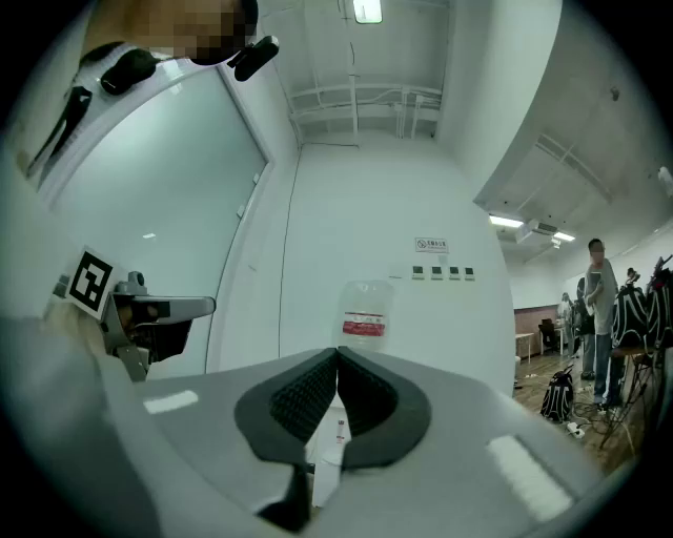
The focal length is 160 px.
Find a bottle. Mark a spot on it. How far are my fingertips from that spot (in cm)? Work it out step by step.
Where the fingertips would meet: pixel (327, 342), depth ≈ 10.7 cm
Bottle: pixel (366, 310), depth ≈ 72.7 cm
Forward = object depth - fingertip depth = 72.7 - 10.7 = 62.0 cm
Right of the fingertips ≈ 14.5 cm
Down from the fingertips ≈ 14.9 cm
Distance = √(forward² + right² + down²) = √(62.0² + 14.5² + 14.9²) = 65.4 cm
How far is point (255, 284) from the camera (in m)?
1.12
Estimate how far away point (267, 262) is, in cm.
116.8
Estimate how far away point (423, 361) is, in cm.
82.5
